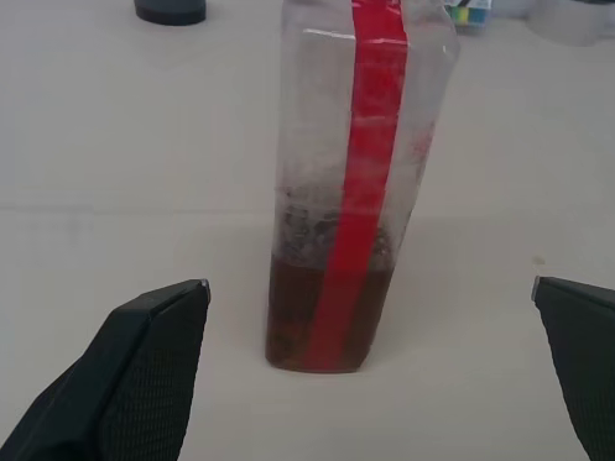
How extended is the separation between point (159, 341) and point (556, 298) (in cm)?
7.3

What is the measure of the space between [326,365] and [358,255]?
0.051 metres

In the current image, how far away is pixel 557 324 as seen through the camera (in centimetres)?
9.0

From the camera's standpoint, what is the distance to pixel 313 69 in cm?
11.9

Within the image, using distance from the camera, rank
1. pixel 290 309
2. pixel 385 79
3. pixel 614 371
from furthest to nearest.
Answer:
pixel 290 309 > pixel 385 79 > pixel 614 371

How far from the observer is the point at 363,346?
174 mm

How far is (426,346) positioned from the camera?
0.192 meters

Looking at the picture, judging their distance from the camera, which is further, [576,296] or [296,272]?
[296,272]

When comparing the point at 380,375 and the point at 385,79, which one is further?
the point at 380,375

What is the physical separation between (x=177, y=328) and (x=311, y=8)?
8.1 centimetres

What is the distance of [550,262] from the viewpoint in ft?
0.781

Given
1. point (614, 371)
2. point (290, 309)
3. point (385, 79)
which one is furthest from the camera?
point (290, 309)

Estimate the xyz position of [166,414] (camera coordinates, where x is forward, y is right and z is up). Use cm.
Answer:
(7.7, -2.2, -2.9)

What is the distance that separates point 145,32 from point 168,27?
0.024 metres

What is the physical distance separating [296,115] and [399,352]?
107mm

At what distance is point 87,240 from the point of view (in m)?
0.223

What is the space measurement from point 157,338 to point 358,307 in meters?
0.097

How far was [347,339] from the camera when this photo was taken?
171 mm

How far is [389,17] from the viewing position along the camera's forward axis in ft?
0.385

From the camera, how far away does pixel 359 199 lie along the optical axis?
0.140 m

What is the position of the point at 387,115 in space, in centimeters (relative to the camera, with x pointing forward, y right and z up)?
(12.5, 2.1, 2.9)

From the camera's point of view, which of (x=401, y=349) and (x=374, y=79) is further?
(x=401, y=349)

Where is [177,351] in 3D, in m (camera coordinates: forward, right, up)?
(0.084, -0.022, -0.021)
